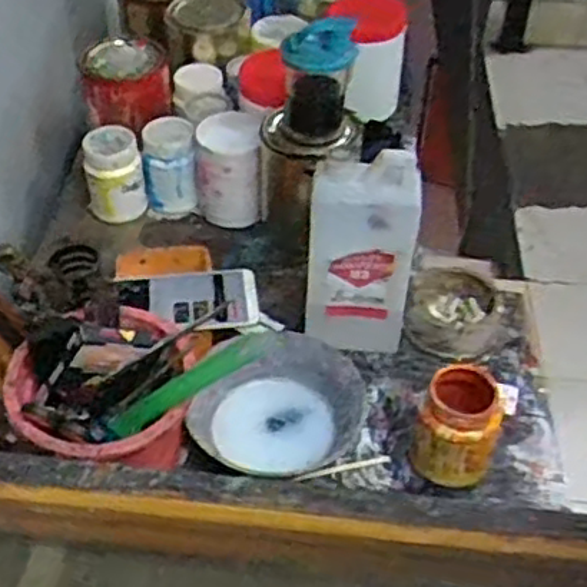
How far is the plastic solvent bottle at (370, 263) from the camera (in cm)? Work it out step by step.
Edge pixels: (384, 149), (374, 352)
Physical size ≈ 19.1 cm
Size in the image = √((384 - 374)² + (352 - 149)²) = 203 px
Focal length ≈ 850 px
Depth = focal length · physical size / size in the image = 850 · 19.1 / 203 = 80.0 cm
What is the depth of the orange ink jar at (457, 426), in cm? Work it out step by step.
Edge pixels: (457, 363), (457, 488)
Physical size ≈ 10.6 cm
Size in the image = 488 - 363 = 125 px
Depth = focal length · physical size / size in the image = 850 · 10.6 / 125 = 72.1 cm
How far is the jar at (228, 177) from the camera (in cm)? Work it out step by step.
Edge pixels: (231, 110), (230, 229)
Physical size ≈ 14.1 cm
Size in the image = √((231 - 230)² + (229 - 110)²) = 119 px
Depth = focal length · physical size / size in the image = 850 · 14.1 / 119 = 100.7 cm
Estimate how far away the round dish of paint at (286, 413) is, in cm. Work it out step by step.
Edge pixels: (188, 407), (366, 407)
Physical size ≈ 16.1 cm
Size in the image = 366 - 188 = 178 px
Depth = focal length · physical size / size in the image = 850 · 16.1 / 178 = 76.9 cm
